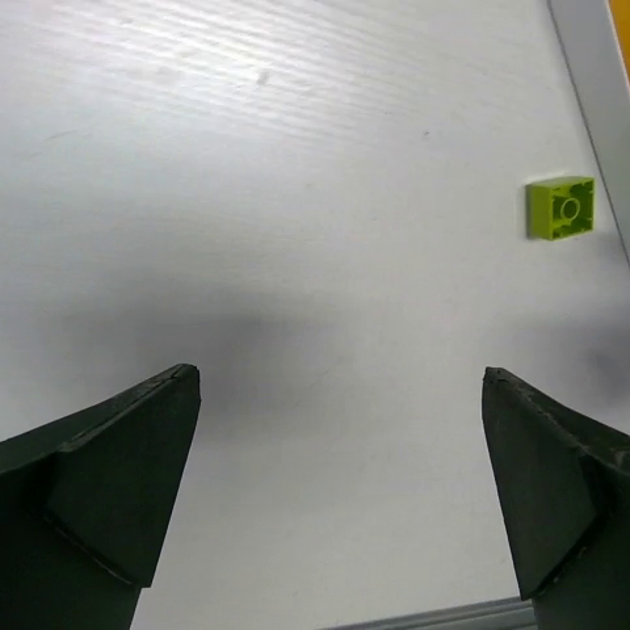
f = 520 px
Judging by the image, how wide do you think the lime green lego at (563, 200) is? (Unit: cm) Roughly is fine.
4
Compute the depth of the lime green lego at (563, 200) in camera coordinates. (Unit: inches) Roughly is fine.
12
